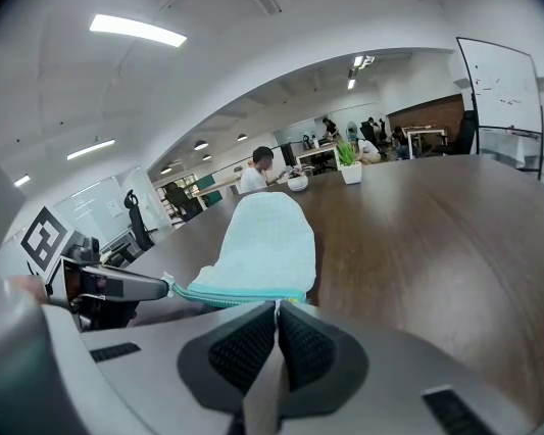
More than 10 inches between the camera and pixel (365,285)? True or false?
False

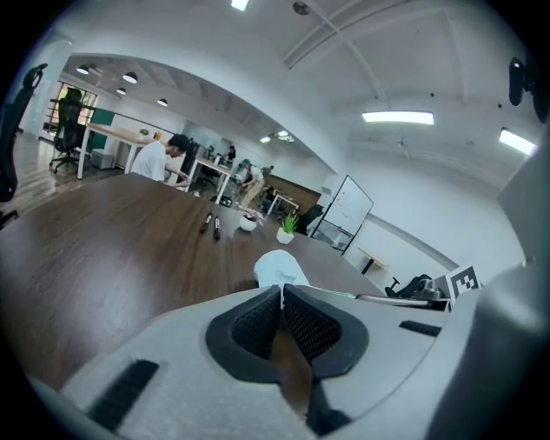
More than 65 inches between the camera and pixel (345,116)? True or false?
True

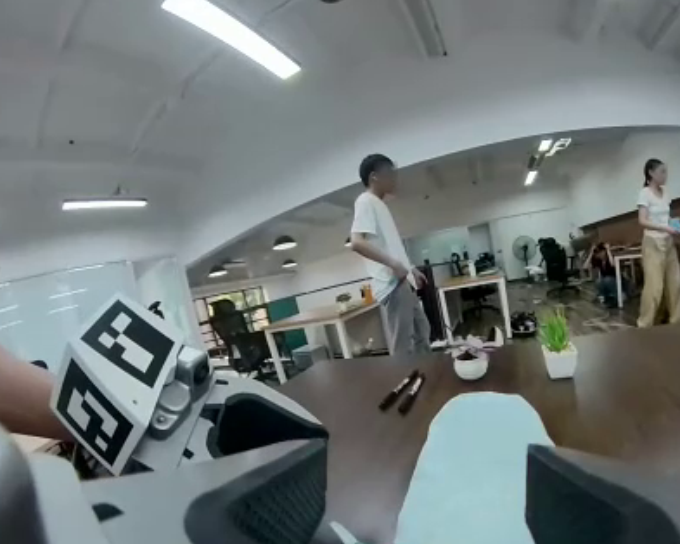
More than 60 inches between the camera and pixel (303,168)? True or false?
True

